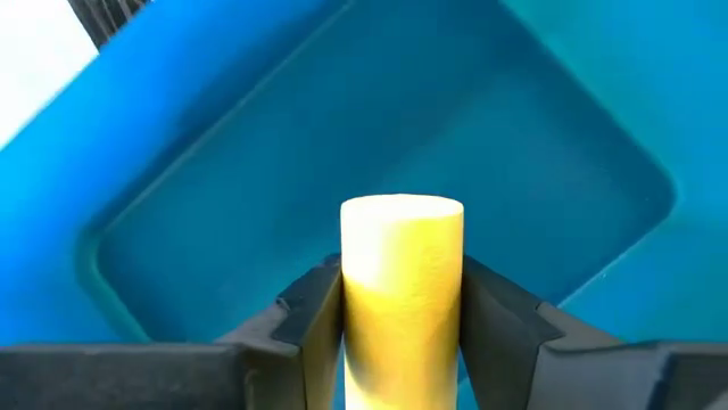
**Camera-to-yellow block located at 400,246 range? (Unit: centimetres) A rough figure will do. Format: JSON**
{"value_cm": 8}

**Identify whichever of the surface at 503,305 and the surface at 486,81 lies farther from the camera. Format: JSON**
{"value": "surface at 486,81"}

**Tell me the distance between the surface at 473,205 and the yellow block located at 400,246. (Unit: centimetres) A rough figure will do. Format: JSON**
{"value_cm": 9}

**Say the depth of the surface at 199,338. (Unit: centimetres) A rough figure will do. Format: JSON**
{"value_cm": 18}

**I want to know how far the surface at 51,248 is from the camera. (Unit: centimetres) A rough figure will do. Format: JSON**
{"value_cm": 17}

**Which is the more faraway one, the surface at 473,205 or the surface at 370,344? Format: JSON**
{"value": "surface at 473,205"}

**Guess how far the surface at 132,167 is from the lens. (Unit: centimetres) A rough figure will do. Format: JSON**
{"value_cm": 17}

